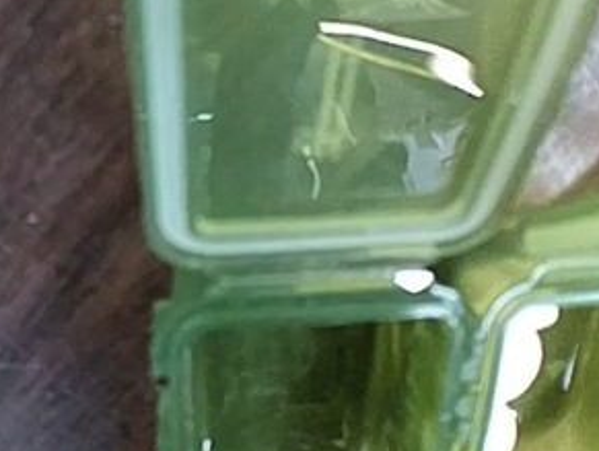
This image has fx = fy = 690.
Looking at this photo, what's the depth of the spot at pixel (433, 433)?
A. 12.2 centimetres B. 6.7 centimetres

B.

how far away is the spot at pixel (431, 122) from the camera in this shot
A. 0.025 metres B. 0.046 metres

B.

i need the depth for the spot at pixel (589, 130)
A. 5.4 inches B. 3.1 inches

B.

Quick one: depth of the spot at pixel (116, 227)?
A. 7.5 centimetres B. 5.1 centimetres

A.

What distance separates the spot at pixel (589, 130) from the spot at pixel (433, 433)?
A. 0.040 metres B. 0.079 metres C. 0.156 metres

A.

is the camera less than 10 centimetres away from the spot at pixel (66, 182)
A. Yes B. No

A.

